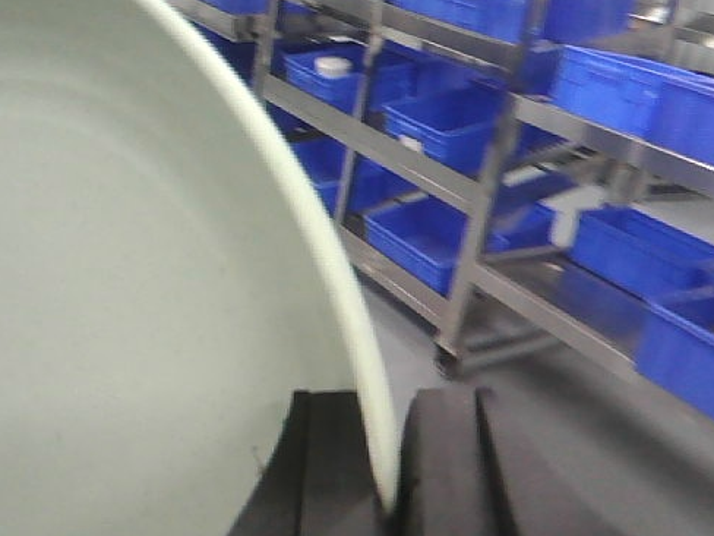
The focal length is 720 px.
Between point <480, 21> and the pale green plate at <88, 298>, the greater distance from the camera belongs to point <480, 21>.
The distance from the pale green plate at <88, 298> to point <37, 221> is 2 centimeters.
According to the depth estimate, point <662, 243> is 204 centimeters from the camera.
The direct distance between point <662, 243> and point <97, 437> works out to 209 centimeters.
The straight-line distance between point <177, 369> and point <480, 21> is 199 centimeters.
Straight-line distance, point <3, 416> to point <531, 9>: 181 centimeters.
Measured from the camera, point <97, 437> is 16 centimeters away.
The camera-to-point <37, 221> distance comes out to 16 centimeters.
